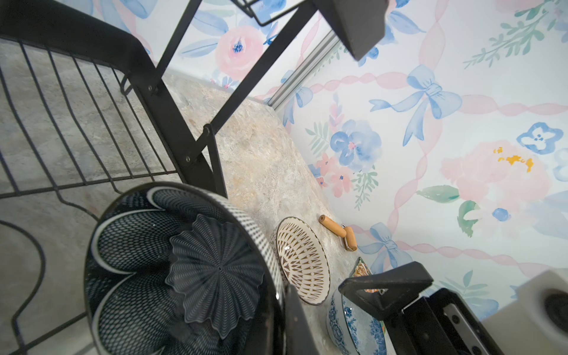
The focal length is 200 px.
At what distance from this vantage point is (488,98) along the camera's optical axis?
46.6 centimetres

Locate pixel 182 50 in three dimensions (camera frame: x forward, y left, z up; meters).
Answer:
(0.383, 0.187, 0.235)

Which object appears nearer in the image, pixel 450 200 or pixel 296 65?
pixel 450 200

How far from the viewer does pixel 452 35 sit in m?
0.48

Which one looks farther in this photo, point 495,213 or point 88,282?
point 495,213

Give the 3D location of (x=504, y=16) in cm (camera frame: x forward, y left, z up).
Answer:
(44.0, -49.7, 34.0)

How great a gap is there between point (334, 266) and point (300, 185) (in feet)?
0.64

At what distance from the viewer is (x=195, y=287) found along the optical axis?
12.5 centimetres

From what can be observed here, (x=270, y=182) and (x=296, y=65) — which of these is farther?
(x=296, y=65)

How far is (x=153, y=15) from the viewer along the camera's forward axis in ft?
1.02

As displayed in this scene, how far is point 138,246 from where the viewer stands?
0.382ft

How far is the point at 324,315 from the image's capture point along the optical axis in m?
0.33

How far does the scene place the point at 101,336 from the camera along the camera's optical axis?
0.343 ft

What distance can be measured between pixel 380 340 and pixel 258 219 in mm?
277

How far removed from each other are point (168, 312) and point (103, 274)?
0.04 meters

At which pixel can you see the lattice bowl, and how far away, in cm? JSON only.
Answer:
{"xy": [302, 261], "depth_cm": 32.1}

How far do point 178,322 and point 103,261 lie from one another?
5.5 cm

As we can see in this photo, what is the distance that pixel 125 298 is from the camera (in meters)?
0.12
